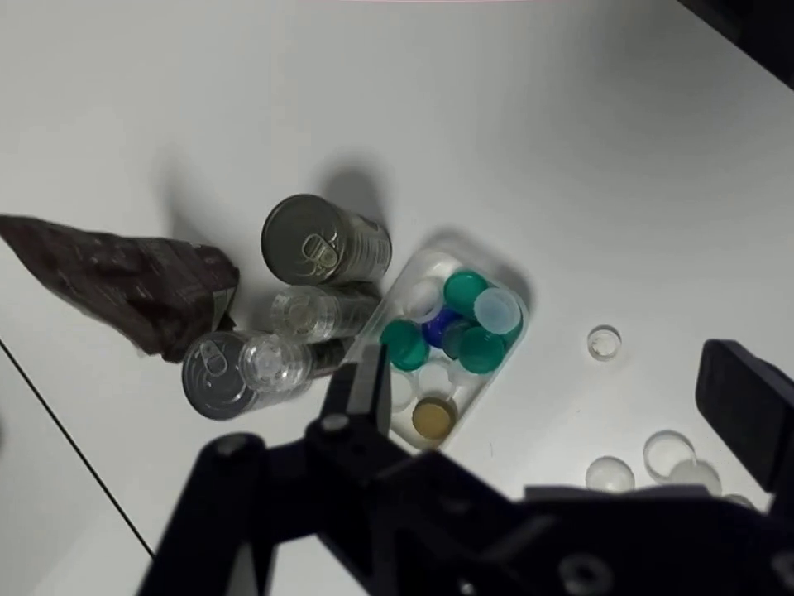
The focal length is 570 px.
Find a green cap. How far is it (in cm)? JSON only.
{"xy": [400, 336], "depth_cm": 51.8}
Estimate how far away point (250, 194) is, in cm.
59.0
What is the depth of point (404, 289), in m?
0.536
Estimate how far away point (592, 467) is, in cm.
48.9
